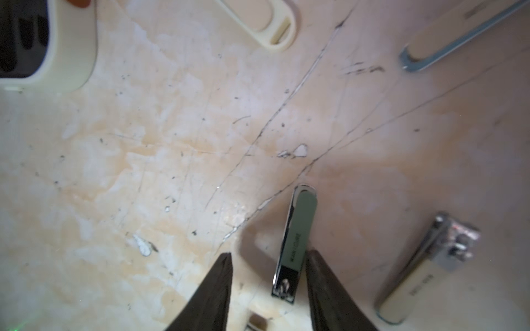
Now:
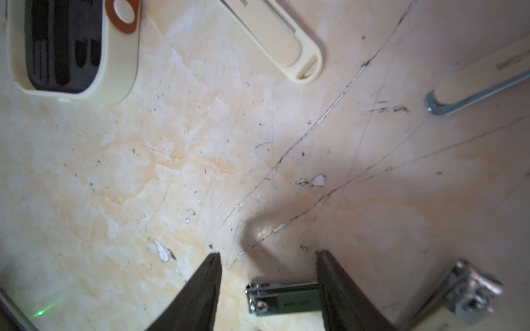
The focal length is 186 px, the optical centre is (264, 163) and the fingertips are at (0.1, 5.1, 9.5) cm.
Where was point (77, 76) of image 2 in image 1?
[25, 59]
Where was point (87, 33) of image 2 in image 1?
[33, 9]
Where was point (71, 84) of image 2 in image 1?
[18, 70]
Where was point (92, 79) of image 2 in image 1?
[41, 61]
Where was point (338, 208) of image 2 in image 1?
[321, 177]
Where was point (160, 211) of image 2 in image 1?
[137, 203]
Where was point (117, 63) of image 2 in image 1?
[70, 41]
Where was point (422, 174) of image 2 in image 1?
[401, 133]
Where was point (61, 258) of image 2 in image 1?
[29, 268]
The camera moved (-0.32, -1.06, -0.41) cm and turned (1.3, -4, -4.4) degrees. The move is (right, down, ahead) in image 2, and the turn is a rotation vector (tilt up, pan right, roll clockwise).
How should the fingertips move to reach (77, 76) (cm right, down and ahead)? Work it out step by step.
Same point in image 1: (25, 59)
Lens distortion: small
With the camera's turn undone = (25, 59) rotated by (-1.3, 4, 4.4) degrees = (67, 56)
Shift in y = 56 - 76 = -20 px
Pixels from centre = 56 - 163 = -107 px
Depth = (focal length * move down - pixels from centre * move ahead) / shift = (186 * (-1.06) - (-107) * (-0.41)) / (-20) = (-197.16 - 43.87) / (-20) = -241.03 / (-20) = 12.1 cm
Right of the camera ≈ -12.2 cm
Down from the camera ≈ -5.3 cm
Offset = (right, down, depth) - fingertips = (-12.2, -5.3, 12.1) - (0.1, 5.1, 9.5) = (-12.3, -10.4, 2.6) cm
Would the fingertips close on that exact spot? no
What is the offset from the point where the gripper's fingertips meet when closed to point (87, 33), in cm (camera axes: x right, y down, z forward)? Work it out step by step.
Same point in image 1: (33, 9)
Lens distortion: small
With the camera's turn undone = (33, 9) rotated by (-1.3, 4, 4.4) degrees = (78, 12)
Shift in y = 12 - 33 = -21 px
Pixels from centre = 12 - 163 = -151 px
Depth = (focal length * move down - pixels from centre * move ahead) / shift = (186 * (-1.06) - (-151) * (-0.41)) / (-21) = (-197.16 - 61.91) / (-21) = -259.07 / (-21) = 12.3 cm
Right of the camera ≈ -11.8 cm
Down from the camera ≈ -8.0 cm
Offset = (right, down, depth) - fingertips = (-11.8, -8.0, 12.3) - (0.1, 5.1, 9.5) = (-11.9, -13.1, 2.8) cm
Would the fingertips close on that exact spot? no
